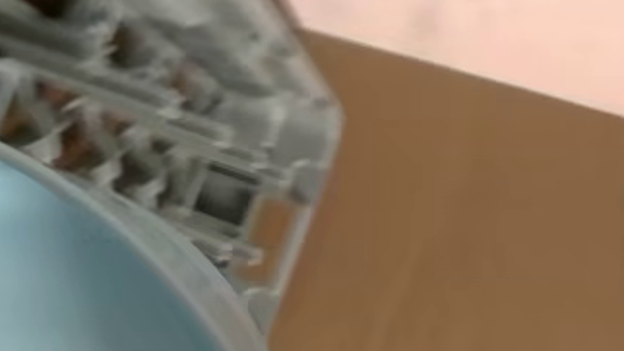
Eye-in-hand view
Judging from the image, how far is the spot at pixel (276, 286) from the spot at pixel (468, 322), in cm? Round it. 17 cm.
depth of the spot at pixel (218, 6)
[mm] 279 mm.
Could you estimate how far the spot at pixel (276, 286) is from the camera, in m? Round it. 0.43 m.
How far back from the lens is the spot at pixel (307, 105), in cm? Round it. 42 cm.
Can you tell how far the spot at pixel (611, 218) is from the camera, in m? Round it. 0.49 m.
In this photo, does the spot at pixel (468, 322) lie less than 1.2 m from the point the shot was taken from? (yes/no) Yes.
